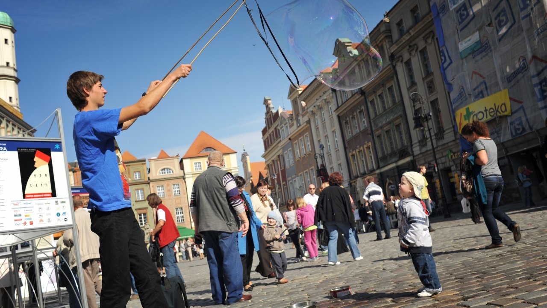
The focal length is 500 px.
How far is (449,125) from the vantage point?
29562 mm

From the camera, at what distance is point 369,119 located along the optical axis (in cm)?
4194

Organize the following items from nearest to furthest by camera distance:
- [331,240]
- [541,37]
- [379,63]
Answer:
[379,63] < [331,240] < [541,37]

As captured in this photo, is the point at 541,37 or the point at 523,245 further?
the point at 541,37

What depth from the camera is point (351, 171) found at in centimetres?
4747

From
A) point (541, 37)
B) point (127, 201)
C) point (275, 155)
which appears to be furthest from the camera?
point (275, 155)

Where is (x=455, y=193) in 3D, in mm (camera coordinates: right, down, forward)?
(10876, 2339, 30109)

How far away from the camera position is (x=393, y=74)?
3600 centimetres

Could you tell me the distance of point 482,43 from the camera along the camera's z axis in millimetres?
23875

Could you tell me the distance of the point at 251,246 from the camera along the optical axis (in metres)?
8.50

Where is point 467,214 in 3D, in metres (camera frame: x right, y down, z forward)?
(8.86, 2.74, 22.97)

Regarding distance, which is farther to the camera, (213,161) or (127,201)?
(213,161)

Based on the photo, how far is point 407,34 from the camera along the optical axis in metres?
32.7

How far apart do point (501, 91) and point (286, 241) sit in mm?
16424

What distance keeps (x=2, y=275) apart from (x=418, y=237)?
6.58 metres

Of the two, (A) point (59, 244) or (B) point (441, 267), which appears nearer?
(B) point (441, 267)

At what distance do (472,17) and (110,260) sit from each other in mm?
24715

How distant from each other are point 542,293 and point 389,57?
33.5 m

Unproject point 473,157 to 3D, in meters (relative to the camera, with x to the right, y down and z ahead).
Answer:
(2.94, 0.05, 7.41)

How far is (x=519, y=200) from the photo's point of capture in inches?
951

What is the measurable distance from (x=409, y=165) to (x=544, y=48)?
53.2ft

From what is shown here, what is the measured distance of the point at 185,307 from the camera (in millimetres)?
5898

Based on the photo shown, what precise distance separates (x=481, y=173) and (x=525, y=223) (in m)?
4.78
